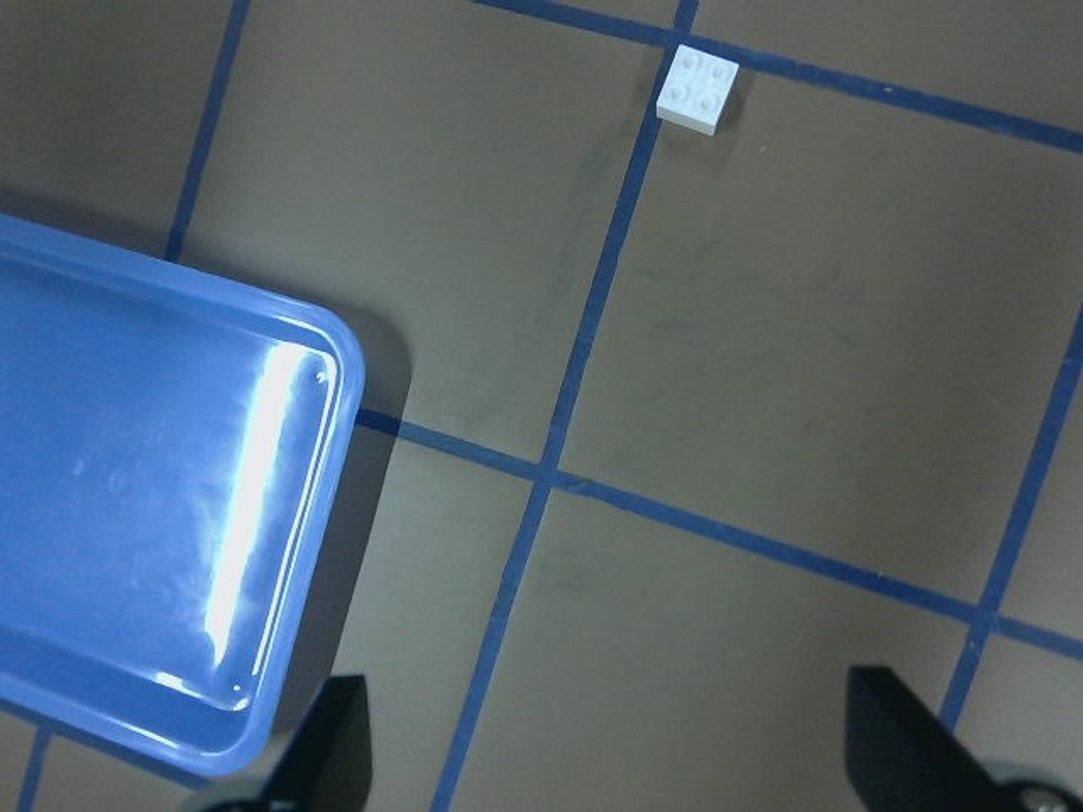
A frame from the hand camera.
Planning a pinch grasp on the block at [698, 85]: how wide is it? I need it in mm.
approx. 31 mm
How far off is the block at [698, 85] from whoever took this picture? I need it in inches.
approx. 15.4 in
